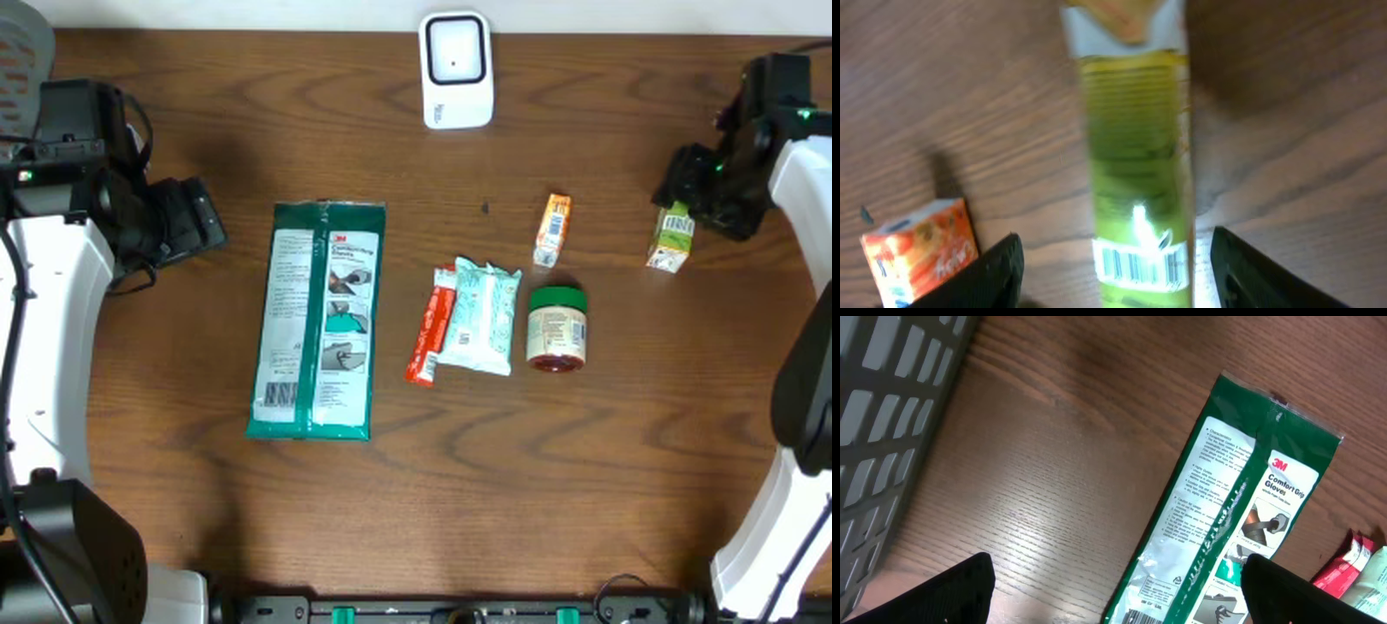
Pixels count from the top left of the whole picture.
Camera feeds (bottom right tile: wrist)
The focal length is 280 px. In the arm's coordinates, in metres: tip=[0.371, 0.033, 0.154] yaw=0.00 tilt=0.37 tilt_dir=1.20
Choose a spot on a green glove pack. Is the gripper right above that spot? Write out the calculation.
Green glove pack: pixel (1233, 521)
Spot straight below the gripper: (1090, 488)
Gap right in the image ≈ 0.132 m
Gap up in the image ≈ -0.031 m
Image right, in the arm's axes = (cos(yaw), sin(yaw)) = (cos(0.00), sin(0.00)) = (1.000, 0.000)
Image up, in the arm's axes = (-sin(yaw), cos(yaw)) = (0.000, 1.000)
Move = gap right * image right + gap up * image up = 0.132 * (1.000, 0.000) + (-0.031) * (0.000, 1.000) = (0.132, -0.031) m
New position = tip + move = (0.371, 0.033) + (0.132, -0.031) = (0.503, 0.002) m
Distance to move = sqrt(0.132^2 + (-0.031)^2) = 0.136 m
Lined up (within 0.02 m)? 0.136 >= 0.02, so no
